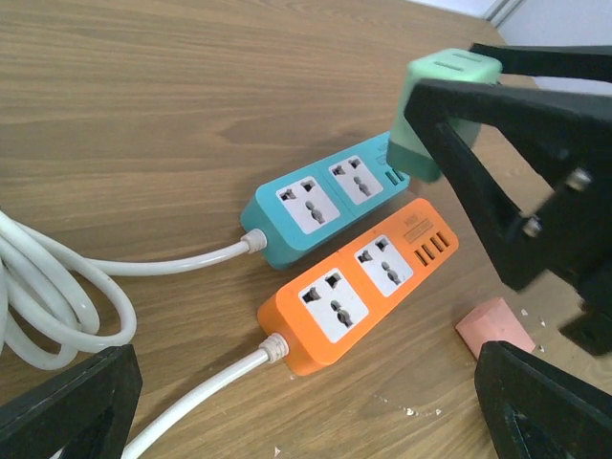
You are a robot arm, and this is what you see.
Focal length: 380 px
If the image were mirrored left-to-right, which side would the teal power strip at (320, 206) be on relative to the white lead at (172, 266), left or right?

left

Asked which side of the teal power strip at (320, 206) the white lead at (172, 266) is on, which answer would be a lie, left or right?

right

